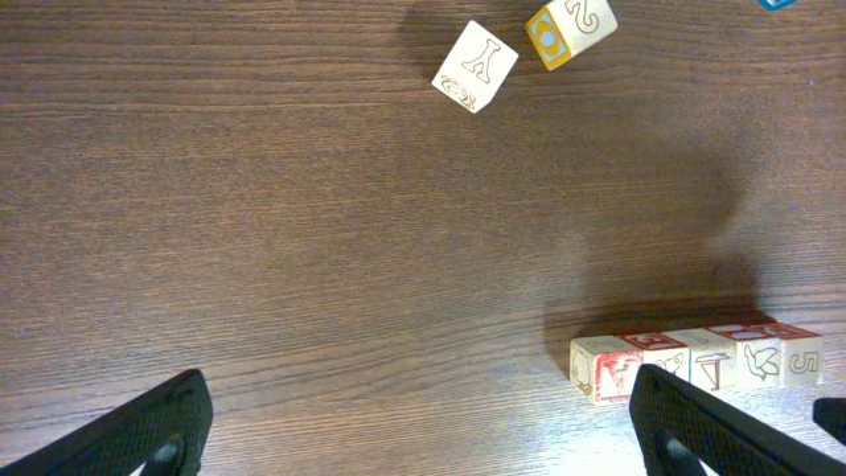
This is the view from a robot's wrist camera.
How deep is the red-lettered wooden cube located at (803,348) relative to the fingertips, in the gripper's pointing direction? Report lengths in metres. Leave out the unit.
0.133

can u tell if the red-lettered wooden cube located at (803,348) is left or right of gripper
right

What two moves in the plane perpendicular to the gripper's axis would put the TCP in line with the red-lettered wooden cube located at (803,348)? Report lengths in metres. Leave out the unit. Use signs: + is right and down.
[0.231, 0.102]

